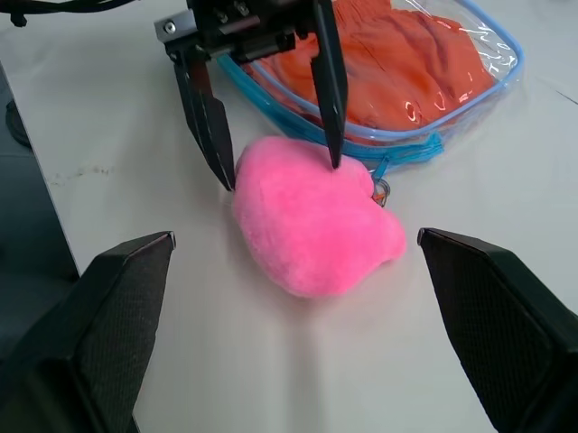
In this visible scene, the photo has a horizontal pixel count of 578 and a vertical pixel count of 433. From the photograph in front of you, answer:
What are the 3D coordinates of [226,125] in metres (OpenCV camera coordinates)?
(-0.030, -0.048, 0.189)

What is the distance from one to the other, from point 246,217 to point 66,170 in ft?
0.46

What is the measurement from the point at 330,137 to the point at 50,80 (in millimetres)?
230

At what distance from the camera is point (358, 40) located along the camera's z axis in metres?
0.28

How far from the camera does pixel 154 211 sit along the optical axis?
214 mm

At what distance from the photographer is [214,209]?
21.7 cm

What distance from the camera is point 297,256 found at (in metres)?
0.16

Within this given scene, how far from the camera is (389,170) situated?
0.26 metres

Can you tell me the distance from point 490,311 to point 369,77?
0.22m

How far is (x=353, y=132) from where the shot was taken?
0.22 metres

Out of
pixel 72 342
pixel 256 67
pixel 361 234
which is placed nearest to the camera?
pixel 72 342

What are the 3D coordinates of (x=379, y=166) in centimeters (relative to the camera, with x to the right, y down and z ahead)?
(6.5, -3.4, 24.0)

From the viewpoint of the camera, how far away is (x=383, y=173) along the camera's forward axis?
24.2cm

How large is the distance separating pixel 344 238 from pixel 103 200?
0.491 feet

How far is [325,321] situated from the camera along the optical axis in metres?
0.20

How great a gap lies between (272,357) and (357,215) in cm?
8.5

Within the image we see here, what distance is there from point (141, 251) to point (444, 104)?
0.24 m

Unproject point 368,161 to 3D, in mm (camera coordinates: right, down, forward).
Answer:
(56, -37, 236)

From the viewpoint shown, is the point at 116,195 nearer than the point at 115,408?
No

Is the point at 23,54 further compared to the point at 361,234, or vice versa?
the point at 23,54

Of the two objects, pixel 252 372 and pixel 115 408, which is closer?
pixel 115 408

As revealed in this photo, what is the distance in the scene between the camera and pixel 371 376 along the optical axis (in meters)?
0.18

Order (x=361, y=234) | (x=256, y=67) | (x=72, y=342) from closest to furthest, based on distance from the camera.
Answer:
1. (x=72, y=342)
2. (x=361, y=234)
3. (x=256, y=67)
